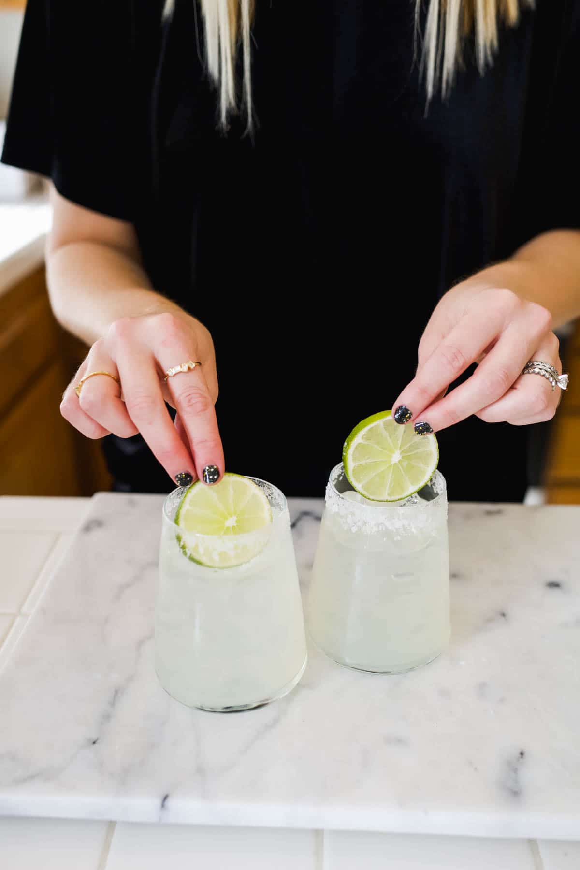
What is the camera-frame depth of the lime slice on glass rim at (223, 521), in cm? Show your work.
Edge pixels: (175, 521), (271, 521)
True size across the view ≈ 7.0 cm
Size in the image = 271 - 175 = 96 px
Focal length ≈ 720 px
Depth = focal length · true size / size in the image = 720 · 7.0 / 96 = 52.5 cm
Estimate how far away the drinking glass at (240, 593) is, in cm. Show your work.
Edge pixels: (231, 475), (229, 712)
True size across the view ≈ 17.6 cm
Size in the image = √((231 - 229)² + (712 - 475)²) = 237 px
Depth = focal length · true size / size in the image = 720 · 17.6 / 237 = 53.5 cm
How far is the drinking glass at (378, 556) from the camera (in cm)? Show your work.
Edge pixels: (342, 465), (342, 665)
True size across the view ≈ 15.9 cm
Size in the image = 665 - 465 = 200 px
Depth = focal length · true size / size in the image = 720 · 15.9 / 200 = 57.2 cm
